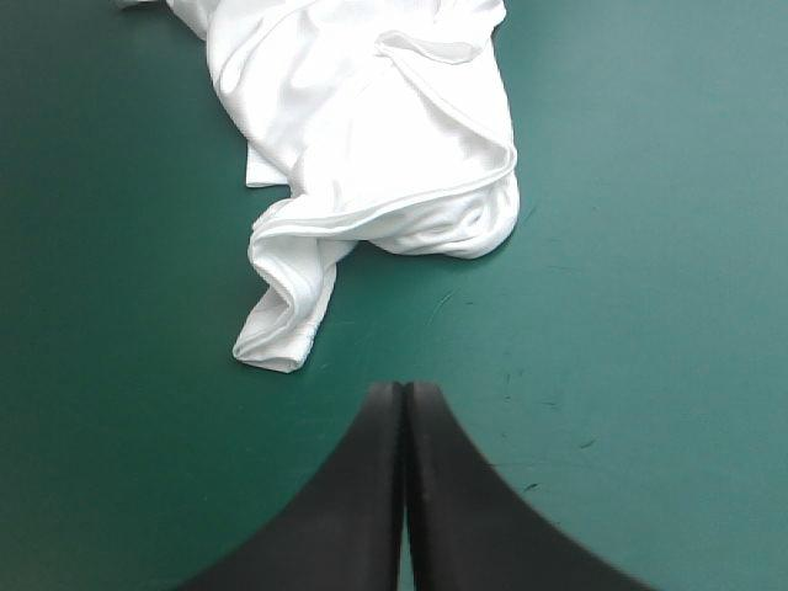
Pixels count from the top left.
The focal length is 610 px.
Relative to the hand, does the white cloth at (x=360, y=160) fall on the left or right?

From what I can see, left.

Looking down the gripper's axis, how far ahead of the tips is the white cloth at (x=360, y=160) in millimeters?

That'd be 282mm.

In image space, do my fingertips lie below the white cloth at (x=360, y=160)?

Yes.

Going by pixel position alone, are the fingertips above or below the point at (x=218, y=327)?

In the image, the fingertips are below the point at (x=218, y=327).

